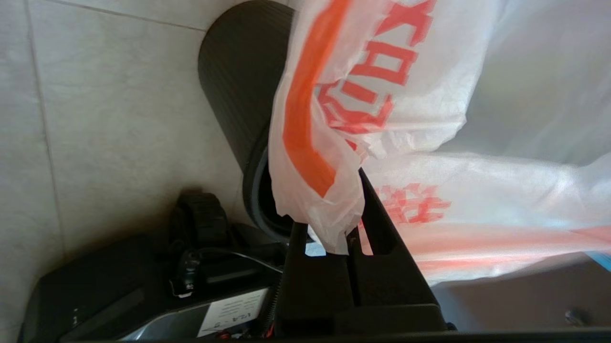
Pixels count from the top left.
The spot at (x=175, y=175) lies at roughly 21.6 inches from the camera.
The photo places the spot at (x=147, y=124) at a depth of 18.3 inches.
The straight-line distance between the spot at (x=95, y=202) and the spot at (x=175, y=175) is 5.0 inches.
